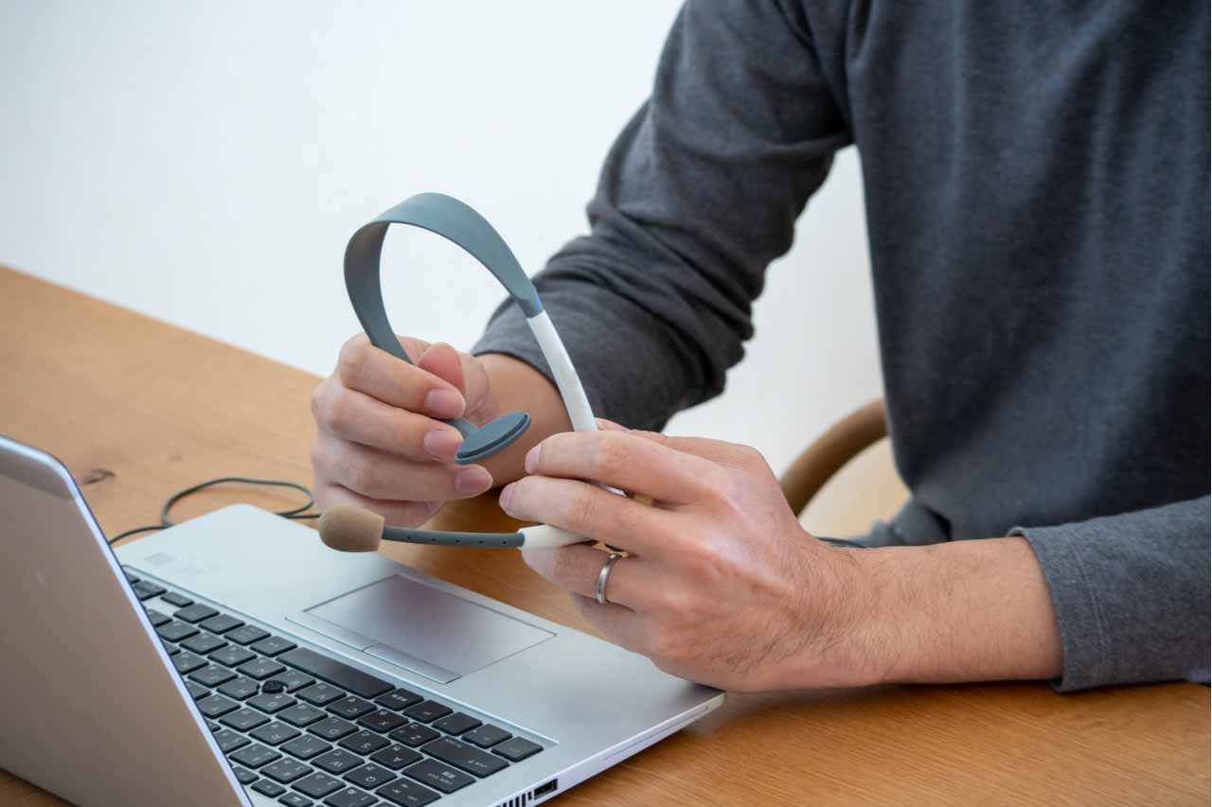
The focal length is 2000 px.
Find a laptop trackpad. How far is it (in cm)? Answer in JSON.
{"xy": [423, 628], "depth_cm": 101.5}
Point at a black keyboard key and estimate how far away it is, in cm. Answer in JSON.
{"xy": [336, 673], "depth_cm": 96.2}
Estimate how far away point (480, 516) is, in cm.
117.2
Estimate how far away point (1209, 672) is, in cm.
100.1
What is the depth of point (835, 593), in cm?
96.7
